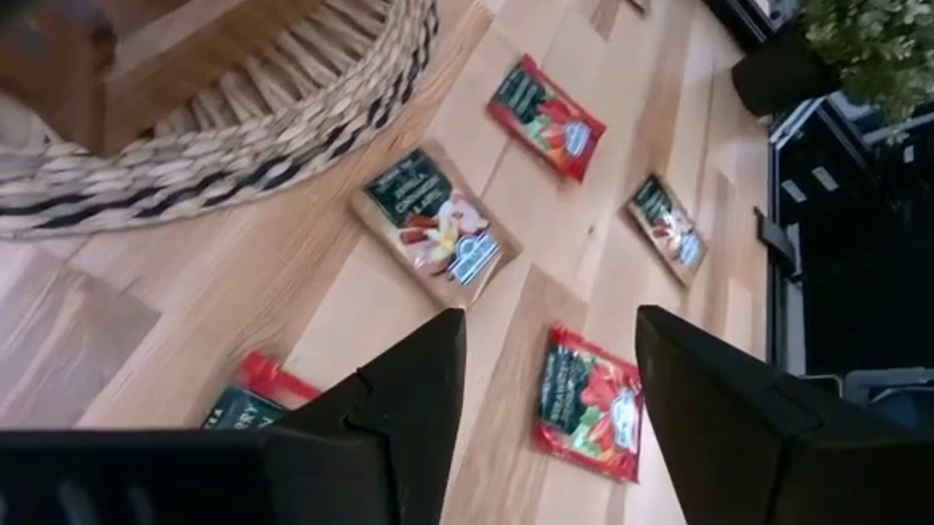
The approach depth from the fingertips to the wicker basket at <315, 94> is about 147 mm.
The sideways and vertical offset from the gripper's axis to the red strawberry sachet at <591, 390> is 35 mm right and 115 mm down.
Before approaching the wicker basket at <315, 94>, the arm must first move 98 mm left and 39 mm up.
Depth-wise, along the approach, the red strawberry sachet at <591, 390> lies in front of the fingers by 140 mm.
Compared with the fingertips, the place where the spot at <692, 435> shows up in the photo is lower.
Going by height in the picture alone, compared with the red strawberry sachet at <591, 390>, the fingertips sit higher.
